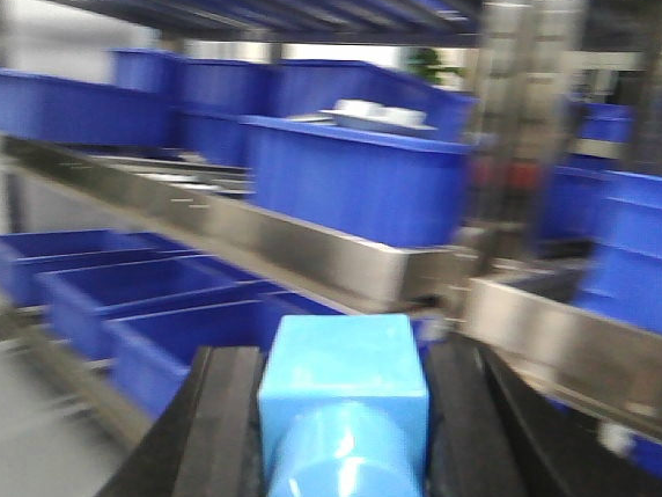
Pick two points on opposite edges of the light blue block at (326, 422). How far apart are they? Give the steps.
Physical size ~ 2.9 cm
Opposite edges: (259, 423), (428, 421)
Size in the image = sqrt((428 - 259)**2 + (423 - 421)**2) = 169 px
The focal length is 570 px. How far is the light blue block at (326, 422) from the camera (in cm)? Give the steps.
Distance from the camera = focal length * physical size / size in the image = 570 * 2.9 / 169 = 9.8 cm
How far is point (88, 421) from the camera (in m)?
1.811
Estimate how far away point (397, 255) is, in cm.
72.7
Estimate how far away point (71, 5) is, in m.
1.951
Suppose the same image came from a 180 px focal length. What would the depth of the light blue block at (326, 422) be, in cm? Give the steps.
Distance from the camera = focal length * physical size / size in the image = 180 * 2.9 / 169 = 3.1 cm
